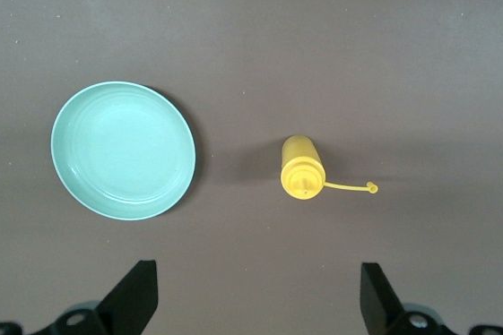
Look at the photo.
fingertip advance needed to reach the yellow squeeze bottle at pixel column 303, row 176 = 19.2 cm.
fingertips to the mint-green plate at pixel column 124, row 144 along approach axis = 33.7 cm.
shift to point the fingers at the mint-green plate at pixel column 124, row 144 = Left 21.6 cm and up 2.0 cm.
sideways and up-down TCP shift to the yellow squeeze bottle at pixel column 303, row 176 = Right 3.2 cm and up 0.5 cm.
